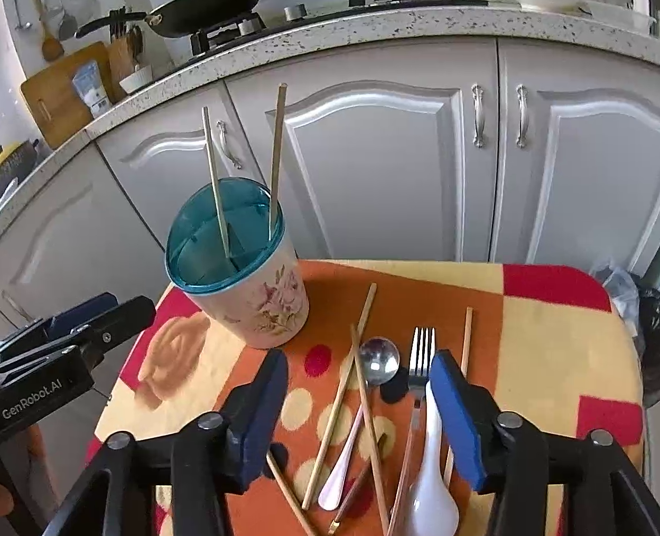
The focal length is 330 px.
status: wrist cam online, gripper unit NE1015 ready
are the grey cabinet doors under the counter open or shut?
all shut
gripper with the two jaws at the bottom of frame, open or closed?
open
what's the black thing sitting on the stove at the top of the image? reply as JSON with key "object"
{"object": "frying pan"}
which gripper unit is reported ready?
The gripper unit reported ready is NE1015.
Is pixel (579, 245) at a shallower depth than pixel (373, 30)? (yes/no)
no
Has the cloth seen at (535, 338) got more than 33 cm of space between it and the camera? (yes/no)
no
